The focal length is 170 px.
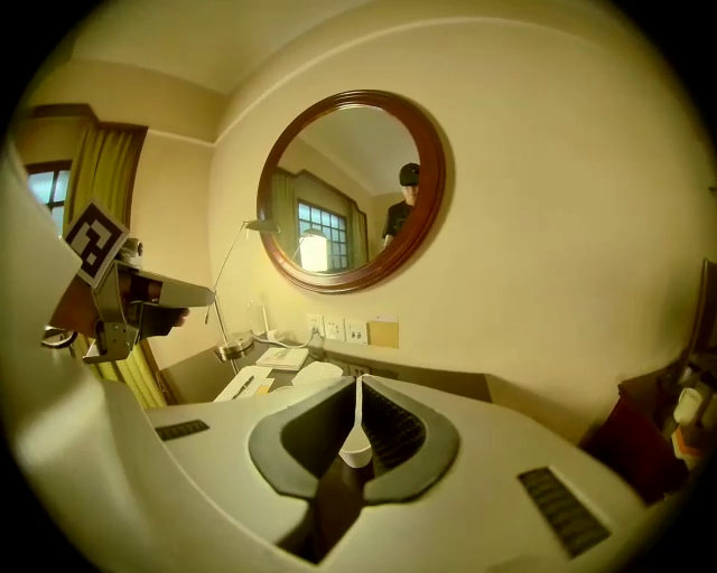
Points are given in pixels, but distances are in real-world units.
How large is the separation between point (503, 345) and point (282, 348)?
2.566 ft

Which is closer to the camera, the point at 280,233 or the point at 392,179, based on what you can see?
the point at 392,179

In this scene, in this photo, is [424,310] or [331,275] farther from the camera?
[331,275]

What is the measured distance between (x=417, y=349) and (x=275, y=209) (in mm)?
801

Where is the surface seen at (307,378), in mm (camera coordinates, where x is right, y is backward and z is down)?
(-164, -475, 274)

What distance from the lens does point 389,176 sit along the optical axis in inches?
17.46

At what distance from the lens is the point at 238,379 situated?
1.482ft

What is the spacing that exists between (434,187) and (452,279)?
0.842 ft

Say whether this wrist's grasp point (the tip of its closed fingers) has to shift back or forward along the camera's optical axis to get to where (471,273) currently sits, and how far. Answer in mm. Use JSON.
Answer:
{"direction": "forward", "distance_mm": 304}

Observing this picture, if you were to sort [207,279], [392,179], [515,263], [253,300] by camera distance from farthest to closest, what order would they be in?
[207,279], [253,300], [392,179], [515,263]

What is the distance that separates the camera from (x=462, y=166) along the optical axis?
1.183ft

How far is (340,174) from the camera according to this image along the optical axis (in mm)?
502

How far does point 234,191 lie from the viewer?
795 mm

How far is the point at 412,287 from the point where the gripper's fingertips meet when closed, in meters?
0.419

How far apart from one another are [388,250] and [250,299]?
0.827 m

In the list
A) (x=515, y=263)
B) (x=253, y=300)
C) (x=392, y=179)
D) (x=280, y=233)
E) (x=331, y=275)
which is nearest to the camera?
(x=515, y=263)

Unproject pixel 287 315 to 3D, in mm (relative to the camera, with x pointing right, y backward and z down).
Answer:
(-341, -744, 114)

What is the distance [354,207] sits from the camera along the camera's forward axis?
50.6 centimetres

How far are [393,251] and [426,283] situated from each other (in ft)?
0.436

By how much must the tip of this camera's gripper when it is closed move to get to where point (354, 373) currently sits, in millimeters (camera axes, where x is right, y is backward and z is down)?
(-13, -411, 218)

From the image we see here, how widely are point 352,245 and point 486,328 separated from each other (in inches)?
18.89

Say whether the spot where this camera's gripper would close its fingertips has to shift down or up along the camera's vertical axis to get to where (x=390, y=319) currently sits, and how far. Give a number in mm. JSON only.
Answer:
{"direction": "down", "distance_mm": 41}

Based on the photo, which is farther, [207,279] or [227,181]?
[207,279]

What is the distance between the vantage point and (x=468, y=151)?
13.42 inches

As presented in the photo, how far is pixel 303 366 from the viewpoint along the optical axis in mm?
550

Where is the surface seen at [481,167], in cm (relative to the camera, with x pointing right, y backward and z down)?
(32.7, -33.9, -33.5)

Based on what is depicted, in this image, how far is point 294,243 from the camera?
63.7 cm
